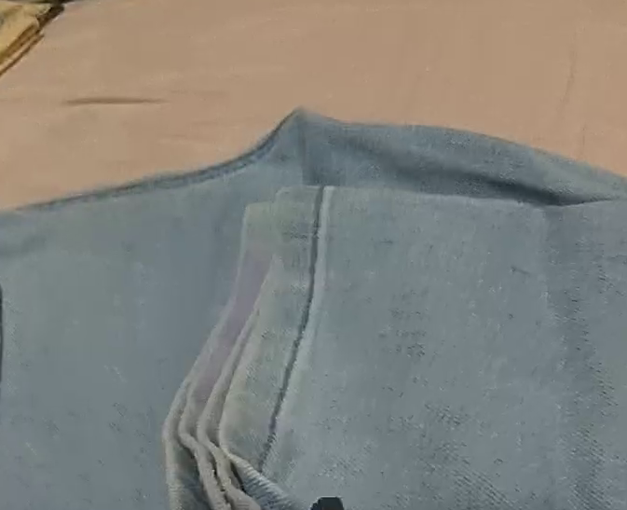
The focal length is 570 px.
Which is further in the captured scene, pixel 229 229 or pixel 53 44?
pixel 53 44

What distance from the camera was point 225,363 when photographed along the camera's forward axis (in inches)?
5.71

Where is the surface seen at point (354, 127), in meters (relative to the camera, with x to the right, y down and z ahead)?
(0.014, -0.043, 0.188)

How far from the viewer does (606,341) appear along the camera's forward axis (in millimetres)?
122

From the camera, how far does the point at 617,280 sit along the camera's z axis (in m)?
0.130

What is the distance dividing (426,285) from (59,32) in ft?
1.352

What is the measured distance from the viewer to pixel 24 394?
0.537ft

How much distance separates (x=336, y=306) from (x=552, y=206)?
66mm

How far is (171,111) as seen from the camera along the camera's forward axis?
275 millimetres

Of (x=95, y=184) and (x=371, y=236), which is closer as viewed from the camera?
(x=371, y=236)

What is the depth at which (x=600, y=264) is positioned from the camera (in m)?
0.134

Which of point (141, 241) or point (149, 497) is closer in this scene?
point (149, 497)

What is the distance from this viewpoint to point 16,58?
0.402 metres

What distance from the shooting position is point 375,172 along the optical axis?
7.02 inches

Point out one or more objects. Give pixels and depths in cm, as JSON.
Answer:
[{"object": "bunched leg hems", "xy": [230, 477], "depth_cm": 12.0}]

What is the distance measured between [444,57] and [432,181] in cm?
12.3

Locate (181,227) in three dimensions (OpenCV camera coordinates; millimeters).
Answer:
(-44, -10, 190)

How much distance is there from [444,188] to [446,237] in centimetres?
2.2
